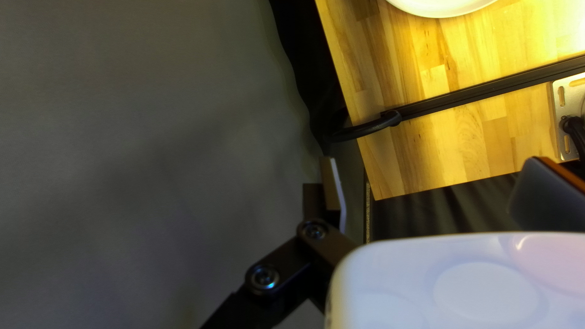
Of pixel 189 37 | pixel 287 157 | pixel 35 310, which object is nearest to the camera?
pixel 35 310

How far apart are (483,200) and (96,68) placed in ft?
1.70

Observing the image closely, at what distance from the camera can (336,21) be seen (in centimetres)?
44.2

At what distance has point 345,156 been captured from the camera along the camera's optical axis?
52.5 cm

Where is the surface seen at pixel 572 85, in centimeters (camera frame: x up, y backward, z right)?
(10.7, -43.8, 37.6)

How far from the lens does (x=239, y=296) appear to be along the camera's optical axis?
0.303 ft

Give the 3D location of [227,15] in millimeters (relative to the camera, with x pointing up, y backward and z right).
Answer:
(181, -395, -77)

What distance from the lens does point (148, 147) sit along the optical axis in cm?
26.9

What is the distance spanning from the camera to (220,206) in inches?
12.69

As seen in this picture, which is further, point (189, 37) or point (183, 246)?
point (189, 37)

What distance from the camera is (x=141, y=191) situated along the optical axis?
0.26 m

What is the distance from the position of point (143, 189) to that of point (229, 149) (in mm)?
113

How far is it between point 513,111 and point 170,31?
1.508ft

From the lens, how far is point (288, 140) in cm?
45.4

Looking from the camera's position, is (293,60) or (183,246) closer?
(183,246)

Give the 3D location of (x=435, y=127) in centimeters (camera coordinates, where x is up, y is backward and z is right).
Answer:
(5.7, -48.9, 21.5)

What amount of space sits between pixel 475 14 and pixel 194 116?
14.63 inches

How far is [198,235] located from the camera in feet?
0.96

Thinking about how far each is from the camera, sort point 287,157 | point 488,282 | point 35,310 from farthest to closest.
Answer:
point 287,157
point 35,310
point 488,282

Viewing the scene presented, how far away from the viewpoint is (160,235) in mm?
261

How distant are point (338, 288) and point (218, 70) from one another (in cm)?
33.0

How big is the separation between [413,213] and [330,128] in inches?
7.41

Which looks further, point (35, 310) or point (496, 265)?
point (35, 310)
